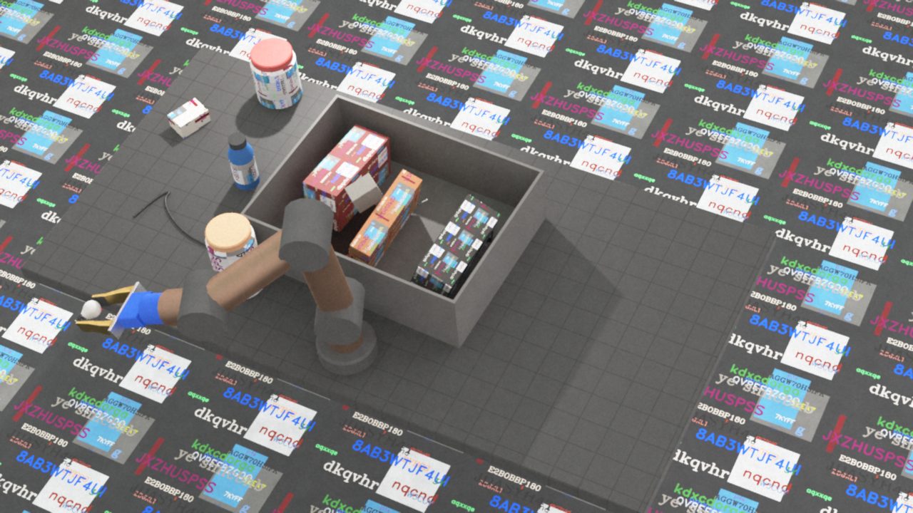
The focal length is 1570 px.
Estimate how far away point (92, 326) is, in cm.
240.5
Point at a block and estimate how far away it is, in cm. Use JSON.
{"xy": [364, 192], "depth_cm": 254.5}
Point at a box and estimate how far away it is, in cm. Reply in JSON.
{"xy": [189, 117], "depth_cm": 279.9}
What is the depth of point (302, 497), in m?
3.144
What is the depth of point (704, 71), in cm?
380.3
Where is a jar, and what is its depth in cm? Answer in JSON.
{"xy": [275, 73], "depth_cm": 276.8}
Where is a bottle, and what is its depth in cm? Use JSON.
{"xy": [242, 162], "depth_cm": 267.0}
